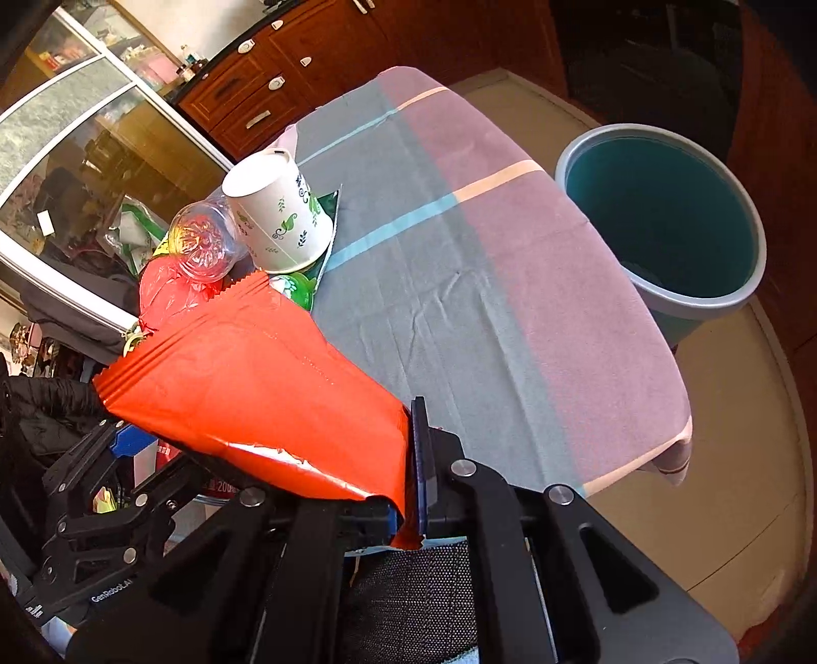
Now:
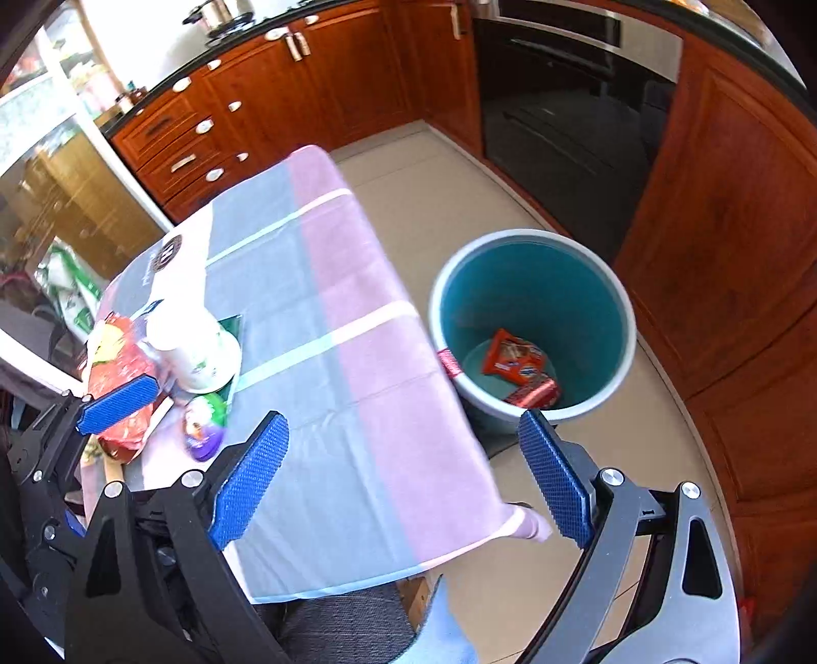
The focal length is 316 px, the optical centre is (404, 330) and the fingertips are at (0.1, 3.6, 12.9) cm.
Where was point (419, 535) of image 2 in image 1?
[586, 435]
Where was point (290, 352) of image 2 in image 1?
[400, 218]
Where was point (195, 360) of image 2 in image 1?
[281, 213]
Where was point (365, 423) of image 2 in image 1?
[506, 281]
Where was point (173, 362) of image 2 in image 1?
[251, 219]
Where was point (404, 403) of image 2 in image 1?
[556, 255]
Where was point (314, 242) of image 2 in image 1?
[420, 125]
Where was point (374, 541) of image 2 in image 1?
[518, 450]
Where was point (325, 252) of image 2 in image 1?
[435, 129]
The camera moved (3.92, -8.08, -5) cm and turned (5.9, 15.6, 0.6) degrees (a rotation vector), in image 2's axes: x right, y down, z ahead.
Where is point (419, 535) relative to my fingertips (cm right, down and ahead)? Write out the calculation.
Match in image 1: (586, 435)
Lens distortion: too large to triangulate
Estimated depth ≈ 19.0 cm
Right of the camera ≈ 1.1 cm
Down from the camera ≈ 14.6 cm
Offset = (right, down, depth) − fingertips = (1.1, 14.6, 19.0) − (0.1, 3.6, 12.9) = (1.0, 11.0, 6.1) cm
Is that point where the fingertips would close? no
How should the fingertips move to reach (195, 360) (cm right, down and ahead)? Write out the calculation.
Match in image 1: (281, 213)
Lens distortion: too large to triangulate
Estimated depth ≈ 22.3 cm
Right of the camera ≈ -17.6 cm
Down from the camera ≈ 2.5 cm
Offset = (right, down, depth) − fingertips = (-17.6, 2.5, 22.3) − (0.1, 3.6, 12.9) = (-17.7, -1.1, 9.4) cm
Is that point where the fingertips would close? no
